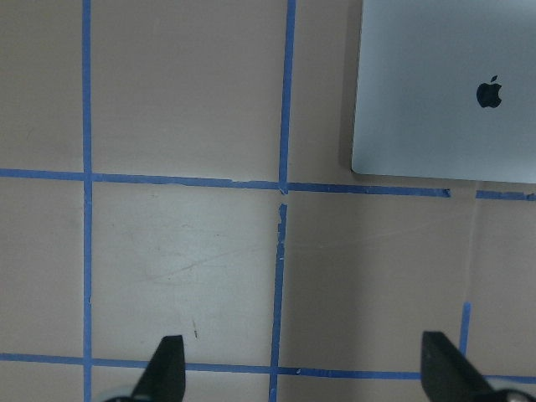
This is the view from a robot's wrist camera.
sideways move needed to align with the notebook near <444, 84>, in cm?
right by 19.0 centimeters
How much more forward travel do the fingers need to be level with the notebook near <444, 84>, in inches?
roughly 12.2 inches
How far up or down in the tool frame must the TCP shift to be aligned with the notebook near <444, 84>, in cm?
up by 16.4 centimeters
